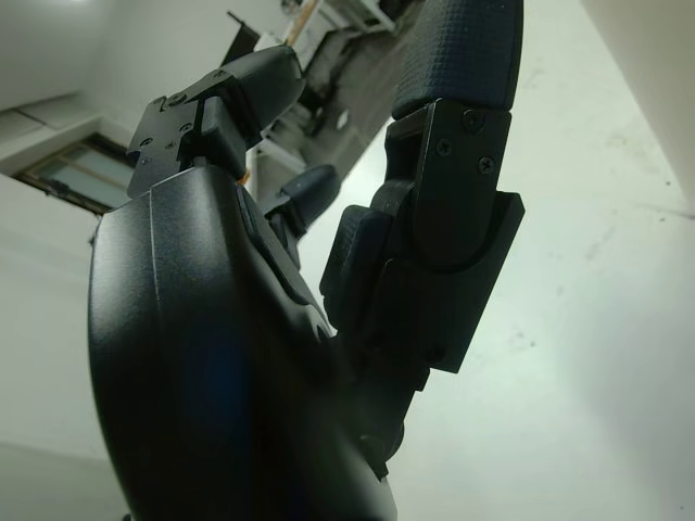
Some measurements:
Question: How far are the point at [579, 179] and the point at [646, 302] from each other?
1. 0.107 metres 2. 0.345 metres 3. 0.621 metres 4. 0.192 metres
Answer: 1

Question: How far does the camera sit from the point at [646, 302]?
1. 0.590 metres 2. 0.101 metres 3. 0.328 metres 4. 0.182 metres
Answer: 4

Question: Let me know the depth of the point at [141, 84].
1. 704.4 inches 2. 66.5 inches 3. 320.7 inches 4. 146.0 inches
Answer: 4

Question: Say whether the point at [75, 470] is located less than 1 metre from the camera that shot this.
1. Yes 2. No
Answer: 2

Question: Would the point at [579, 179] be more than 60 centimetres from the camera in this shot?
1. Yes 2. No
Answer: 2

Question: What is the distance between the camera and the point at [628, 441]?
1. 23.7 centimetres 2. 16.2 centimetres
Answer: 2

